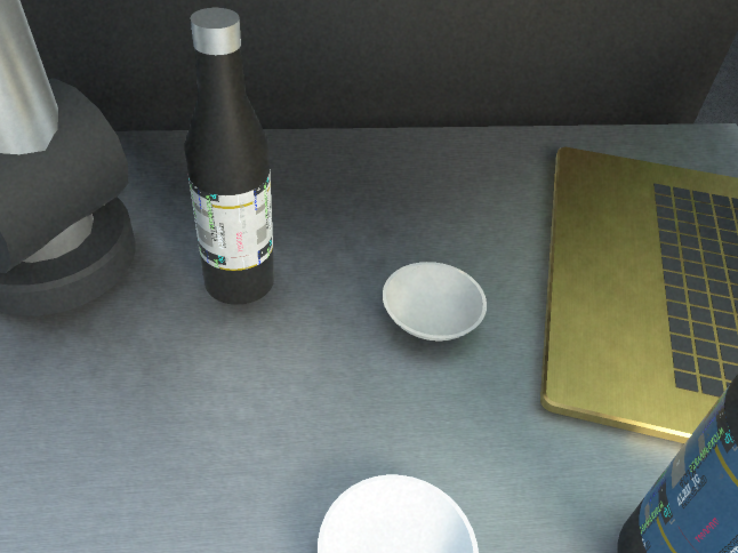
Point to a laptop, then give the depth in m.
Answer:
(662, 287), 0.591 m

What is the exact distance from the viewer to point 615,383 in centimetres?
51.3

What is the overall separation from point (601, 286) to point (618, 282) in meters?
0.017

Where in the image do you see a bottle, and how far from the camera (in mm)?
(229, 167), 461 mm

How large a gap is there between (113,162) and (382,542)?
1.134 feet

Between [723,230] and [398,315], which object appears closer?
[398,315]

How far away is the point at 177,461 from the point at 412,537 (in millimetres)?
165

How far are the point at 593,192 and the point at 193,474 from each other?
0.467 m

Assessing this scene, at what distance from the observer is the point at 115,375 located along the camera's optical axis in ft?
1.639

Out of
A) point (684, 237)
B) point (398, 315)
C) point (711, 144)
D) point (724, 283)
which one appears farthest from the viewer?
point (711, 144)

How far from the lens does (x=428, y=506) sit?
1.422 ft

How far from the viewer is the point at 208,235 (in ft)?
1.671

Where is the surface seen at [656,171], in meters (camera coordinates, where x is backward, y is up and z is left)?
(-0.714, 0.109, -0.300)

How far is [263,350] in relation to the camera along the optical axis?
1.727 feet

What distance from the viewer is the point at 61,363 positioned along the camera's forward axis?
503 millimetres

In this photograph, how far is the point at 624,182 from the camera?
2.288ft

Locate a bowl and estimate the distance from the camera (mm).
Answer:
(434, 301), 571 mm

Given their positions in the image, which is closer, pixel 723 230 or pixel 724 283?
pixel 724 283

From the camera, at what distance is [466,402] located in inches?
19.90

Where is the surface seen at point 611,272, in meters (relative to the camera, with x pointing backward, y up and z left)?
(-0.600, 0.003, -0.213)
